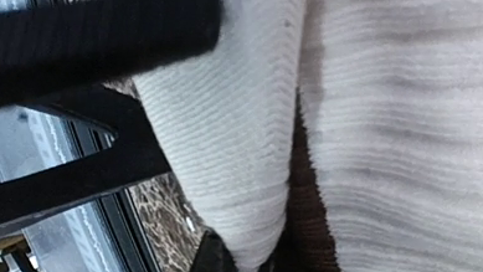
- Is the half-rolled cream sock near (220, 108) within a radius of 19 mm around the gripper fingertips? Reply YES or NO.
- NO
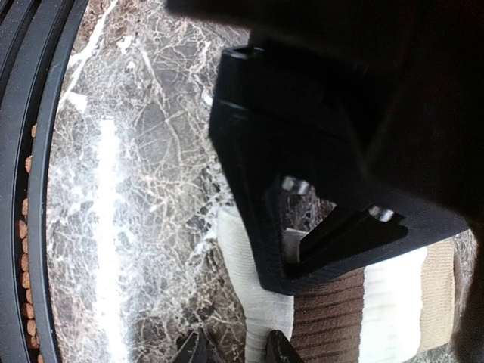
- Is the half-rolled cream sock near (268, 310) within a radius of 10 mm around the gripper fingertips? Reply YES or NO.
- NO
